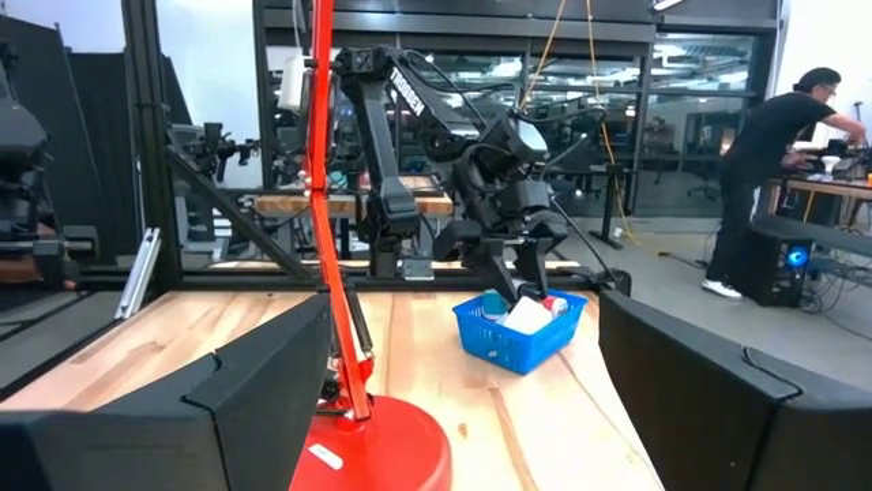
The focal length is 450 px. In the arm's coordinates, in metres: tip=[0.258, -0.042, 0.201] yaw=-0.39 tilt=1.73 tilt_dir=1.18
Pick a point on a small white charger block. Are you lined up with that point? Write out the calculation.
Small white charger block: at (527, 318)
Going straight down, the gripper lands: below the picture
Offset right in the picture ≈ 0.098 m
Offset up in the picture ≈ 0.377 m
Picture right, in the arm's axes = (cos(yaw), sin(yaw)) = (cos(-0.39), sin(-0.39)) = (0.925, -0.380)
Picture up, in the arm's axes = (-sin(yaw), cos(yaw)) = (0.380, 0.925)
Move = offset right × picture right + offset up × picture up = 0.098 × (0.925, -0.380) + 0.377 × (0.380, 0.925) = (0.234, 0.311) m
Target = tip + move = (0.258, -0.042) + (0.234, 0.311) = (0.492, 0.269) m
Distance to move = √(0.234² + 0.311²) = 0.389 m
Lined up (within 0.02 m)? 0.389 ≥ 0.02, so no
